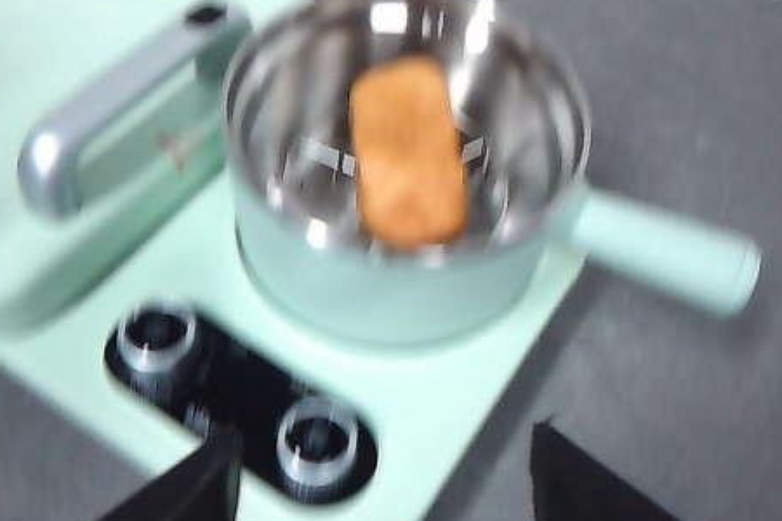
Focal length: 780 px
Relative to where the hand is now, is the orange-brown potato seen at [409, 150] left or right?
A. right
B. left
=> A. right
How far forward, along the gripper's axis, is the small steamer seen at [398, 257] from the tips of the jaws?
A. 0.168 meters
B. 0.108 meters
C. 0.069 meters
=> A. 0.168 meters
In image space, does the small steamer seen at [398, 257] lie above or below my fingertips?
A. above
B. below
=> A. above
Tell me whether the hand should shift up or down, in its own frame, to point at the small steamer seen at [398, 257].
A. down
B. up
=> A. down
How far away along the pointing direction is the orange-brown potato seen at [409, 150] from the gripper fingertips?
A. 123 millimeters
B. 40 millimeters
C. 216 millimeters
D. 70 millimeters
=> C. 216 millimeters
